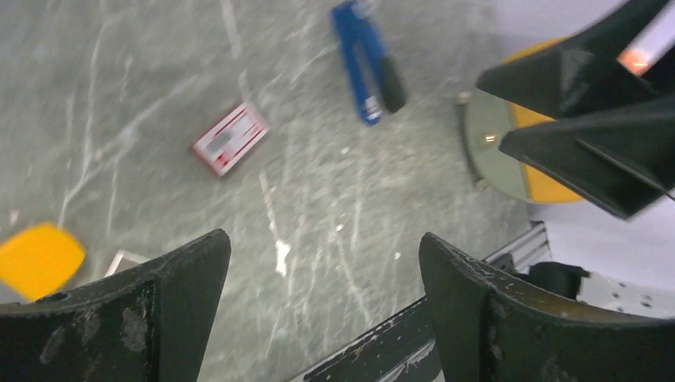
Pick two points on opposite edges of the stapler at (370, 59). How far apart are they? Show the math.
Real size ~ 5.7 cm
Opposite edges: (344, 67), (387, 55)
Size in the image = sqrt((387 - 344)**2 + (67 - 55)**2) = 45 px
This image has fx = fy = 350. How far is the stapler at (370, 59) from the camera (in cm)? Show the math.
Depth = focal length * real size / size in the image = 350 * 5.7 / 45 = 44.3 cm
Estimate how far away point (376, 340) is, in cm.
42.9
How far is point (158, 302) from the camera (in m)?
0.090
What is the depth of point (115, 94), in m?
0.278
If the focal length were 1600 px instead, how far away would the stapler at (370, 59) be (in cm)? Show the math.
Depth = focal length * real size / size in the image = 1600 * 5.7 / 45 = 202.7 cm
